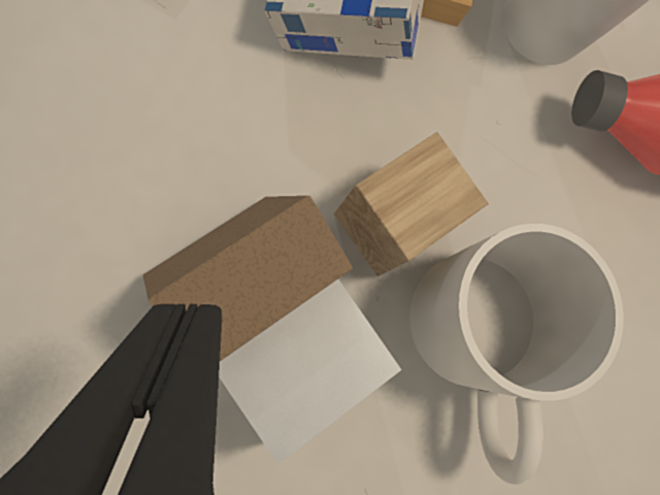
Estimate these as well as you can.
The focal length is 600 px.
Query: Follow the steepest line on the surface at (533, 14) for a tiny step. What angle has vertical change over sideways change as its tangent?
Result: 87 degrees
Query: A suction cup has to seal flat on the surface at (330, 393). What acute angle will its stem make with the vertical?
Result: 0 degrees
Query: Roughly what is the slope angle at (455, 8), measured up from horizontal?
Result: 90 degrees
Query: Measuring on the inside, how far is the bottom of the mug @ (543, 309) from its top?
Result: 0.07 meters
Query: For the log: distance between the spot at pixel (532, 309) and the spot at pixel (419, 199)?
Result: 0.10 meters
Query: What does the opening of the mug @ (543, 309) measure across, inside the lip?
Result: 0.07 meters
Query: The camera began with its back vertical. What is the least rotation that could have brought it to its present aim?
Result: 76 degrees
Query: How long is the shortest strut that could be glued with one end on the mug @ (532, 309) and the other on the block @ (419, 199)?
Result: 0.01 meters
